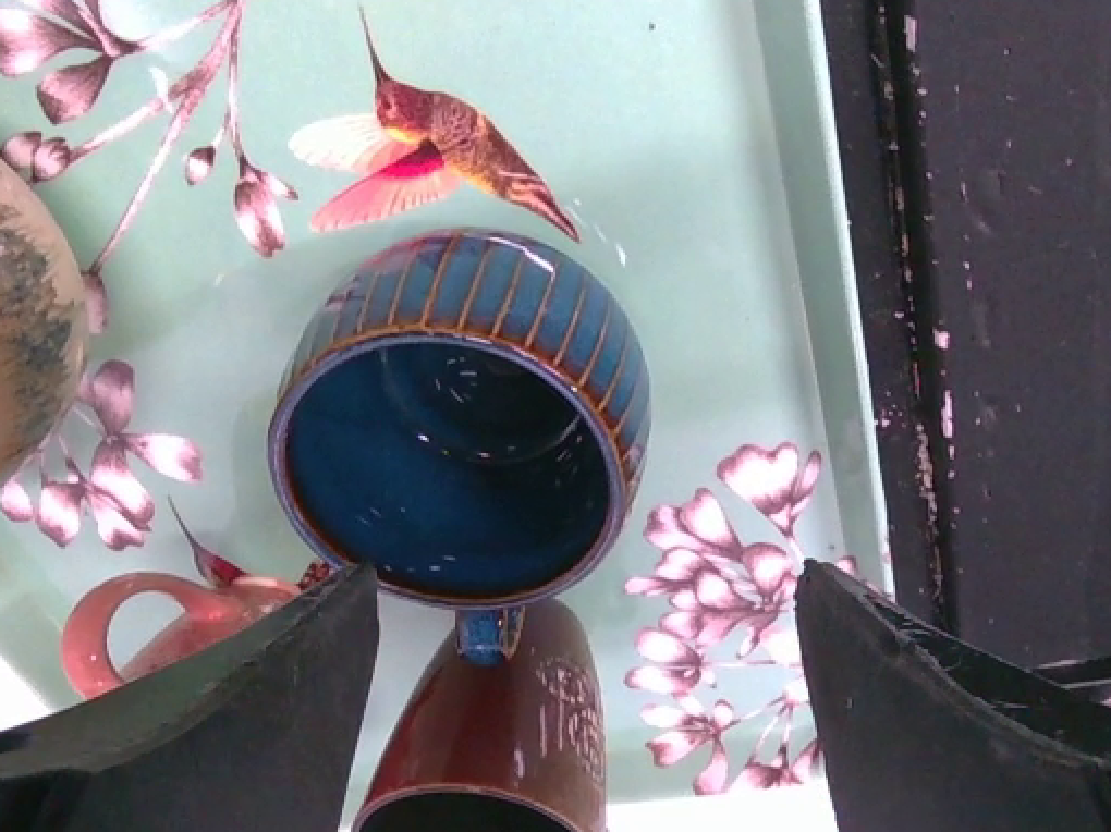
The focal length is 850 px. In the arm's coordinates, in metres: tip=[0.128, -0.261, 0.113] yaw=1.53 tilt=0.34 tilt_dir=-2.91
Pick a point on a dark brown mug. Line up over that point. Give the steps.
Dark brown mug: pixel (482, 820)
Going straight down, the gripper lands at: (605, 471)
Gap right in the picture ≈ -0.038 m
Gap up in the picture ≈ -0.129 m
Picture right, in the arm's axes = (cos(yaw), sin(yaw)) = (cos(1.53), sin(1.53)) = (0.041, 0.999)
Picture up, in the arm's axes = (-sin(yaw), cos(yaw)) = (-0.999, 0.041)
Move = gap right × picture right + gap up × picture up = -0.038 × (0.041, 0.999) + (-0.129) × (-0.999, 0.041) = (0.127, -0.043) m
Target = tip + move = (0.128, -0.261) + (0.127, -0.043) = (0.255, -0.304) m
Length of the move = √(0.127² + (-0.043)²) = 0.134 m
Lined up to begin with (within 0.02 m)? 0.134 ≥ 0.02, so no
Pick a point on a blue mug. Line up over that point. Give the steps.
Blue mug: pixel (456, 441)
Going straight down, the gripper lands at: (605, 471)
Gap right in the picture ≈ -0.047 m
Gap up in the picture ≈ -0.026 m, after correcting for the viewing angle (in raw pixels, the point is above the landing spot)
Picture right, in the arm's axes = (cos(yaw), sin(yaw)) = (cos(1.53), sin(1.53)) = (0.041, 0.999)
Picture up, in the arm's axes = (-sin(yaw), cos(yaw)) = (-0.999, 0.041)
Move = gap right × picture right + gap up × picture up = -0.047 × (0.041, 0.999) + (-0.026) × (-0.999, 0.041) = (0.024, -0.048) m
Target = tip + move = (0.128, -0.261) + (0.024, -0.048) = (0.152, -0.309) m
Length of the move = √(0.024² + (-0.048)²) = 0.054 m
Lined up to begin with (within 0.02 m)? 0.054 ≥ 0.02, so no
